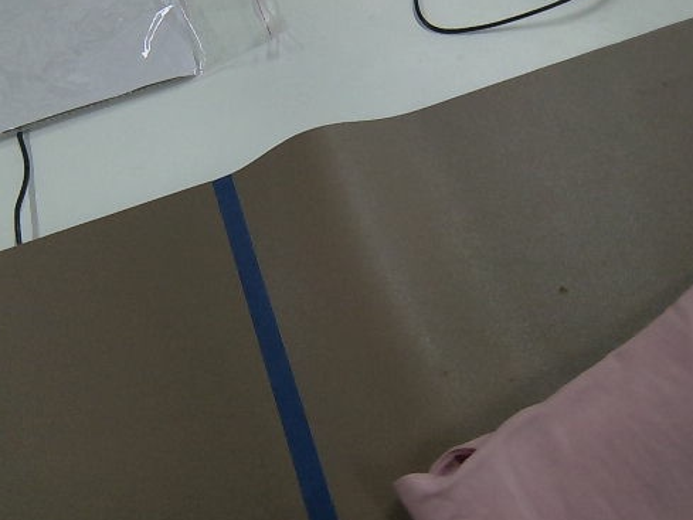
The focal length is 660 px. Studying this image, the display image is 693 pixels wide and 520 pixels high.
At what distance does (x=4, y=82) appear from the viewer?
528mm

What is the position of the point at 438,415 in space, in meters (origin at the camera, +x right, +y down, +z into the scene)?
(0.035, 0.060, 0.252)

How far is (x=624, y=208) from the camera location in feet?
0.96

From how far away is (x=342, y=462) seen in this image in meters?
0.25

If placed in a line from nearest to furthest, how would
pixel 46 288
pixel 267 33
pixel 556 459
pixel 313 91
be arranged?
pixel 556 459 → pixel 46 288 → pixel 313 91 → pixel 267 33

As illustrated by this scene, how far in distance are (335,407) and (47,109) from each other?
1.254 ft

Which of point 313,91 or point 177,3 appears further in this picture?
point 177,3

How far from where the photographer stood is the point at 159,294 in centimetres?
29.4

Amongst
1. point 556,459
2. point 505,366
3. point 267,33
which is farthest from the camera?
point 267,33

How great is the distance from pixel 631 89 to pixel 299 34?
0.28 m

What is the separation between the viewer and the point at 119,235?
0.31 m

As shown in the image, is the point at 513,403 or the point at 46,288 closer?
the point at 513,403

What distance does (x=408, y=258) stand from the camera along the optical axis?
28.9 centimetres

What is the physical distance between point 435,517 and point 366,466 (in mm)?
31

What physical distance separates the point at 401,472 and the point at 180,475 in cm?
8.5

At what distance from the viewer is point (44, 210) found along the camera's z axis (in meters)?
0.46

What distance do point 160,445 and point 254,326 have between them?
6.1cm

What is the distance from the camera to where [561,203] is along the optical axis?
0.971 ft

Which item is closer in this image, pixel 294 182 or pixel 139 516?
pixel 139 516

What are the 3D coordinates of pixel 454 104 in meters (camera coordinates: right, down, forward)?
(0.053, -0.077, 0.332)

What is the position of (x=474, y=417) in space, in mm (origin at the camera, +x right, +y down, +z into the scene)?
(48, 60, 251)

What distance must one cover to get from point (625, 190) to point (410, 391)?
13.3cm

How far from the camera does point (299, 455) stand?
24.9 centimetres
